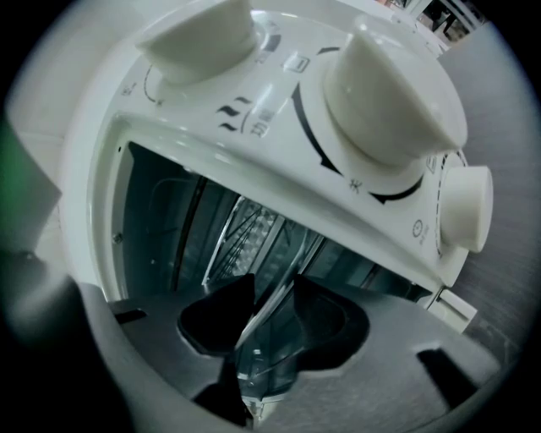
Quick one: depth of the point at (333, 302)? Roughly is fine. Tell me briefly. Seen from the camera, the point at (333, 302) lies at a depth of 54 mm.
